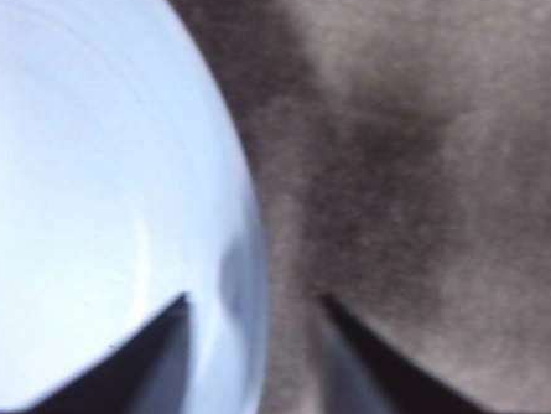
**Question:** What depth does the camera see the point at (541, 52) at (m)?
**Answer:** 0.115 m.

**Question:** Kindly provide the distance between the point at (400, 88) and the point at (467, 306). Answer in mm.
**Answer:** 51 mm.

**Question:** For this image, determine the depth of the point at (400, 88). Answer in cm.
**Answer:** 12.4 cm.

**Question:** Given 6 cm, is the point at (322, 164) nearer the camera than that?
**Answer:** No.

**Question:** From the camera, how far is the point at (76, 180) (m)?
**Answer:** 0.142 m.

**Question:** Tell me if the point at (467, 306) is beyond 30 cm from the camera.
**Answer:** No.

